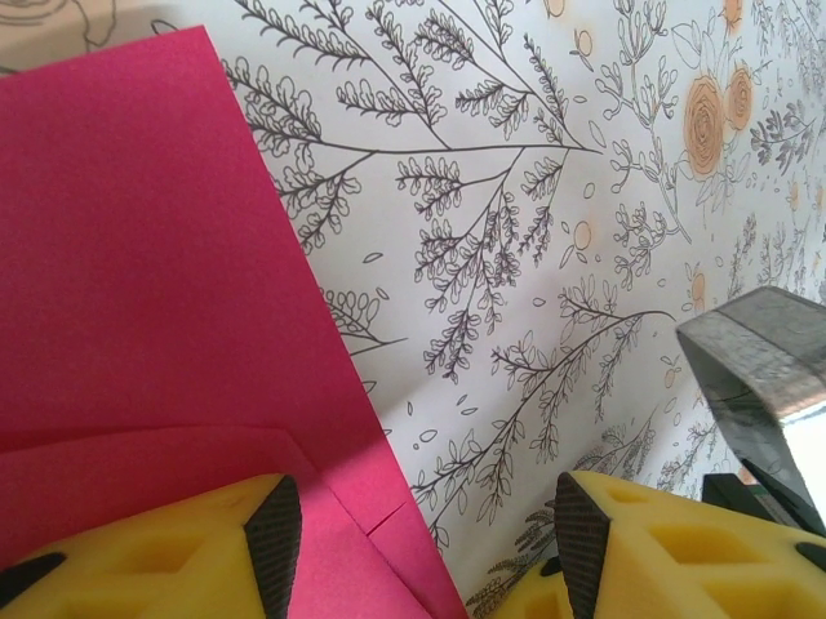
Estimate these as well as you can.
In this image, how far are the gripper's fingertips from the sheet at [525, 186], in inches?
around 3in
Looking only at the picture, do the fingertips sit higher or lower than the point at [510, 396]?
lower
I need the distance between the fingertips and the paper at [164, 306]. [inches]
around 2in
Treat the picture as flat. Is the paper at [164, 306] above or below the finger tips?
above
